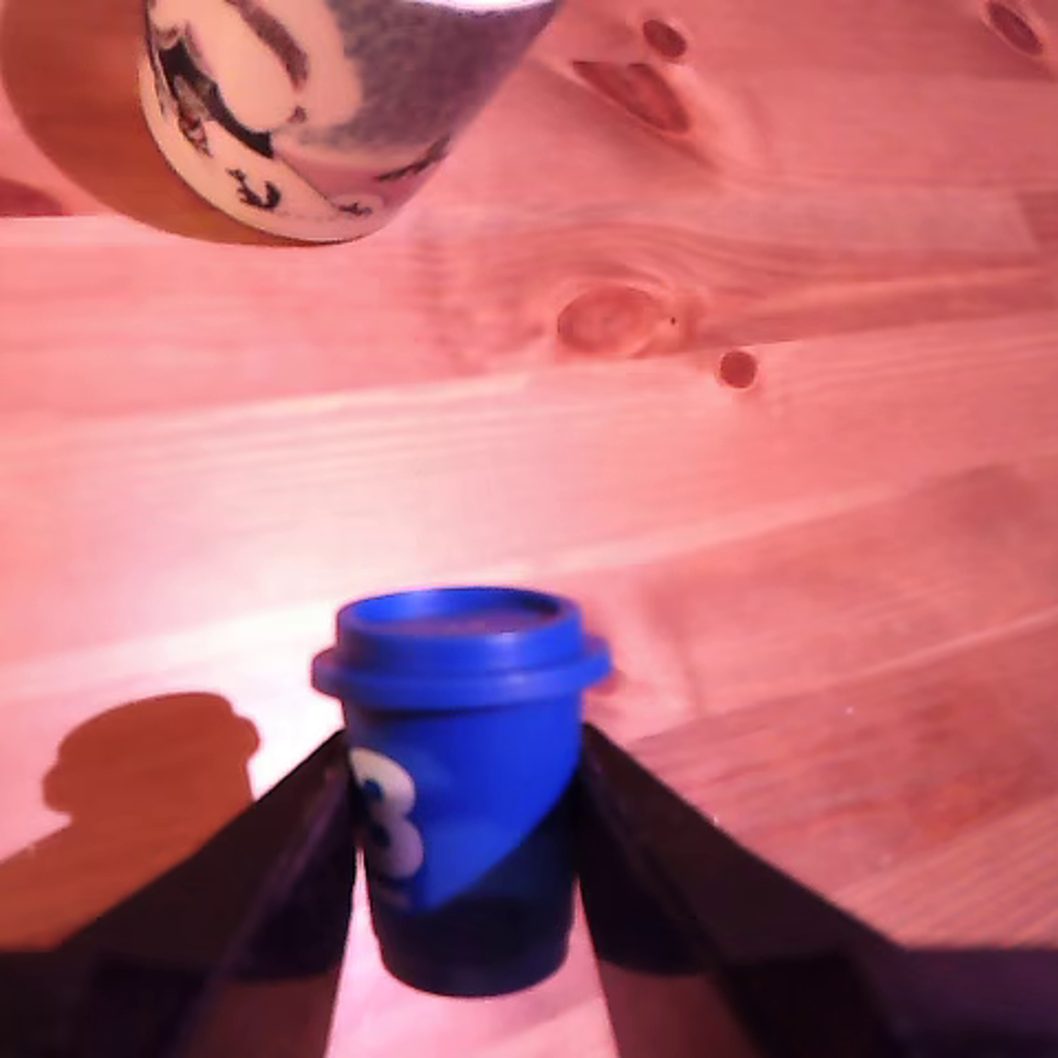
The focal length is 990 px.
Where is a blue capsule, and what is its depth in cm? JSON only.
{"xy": [457, 774], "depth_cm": 10.6}
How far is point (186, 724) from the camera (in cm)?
19.3
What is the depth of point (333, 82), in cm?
18.0
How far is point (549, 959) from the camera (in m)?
0.12
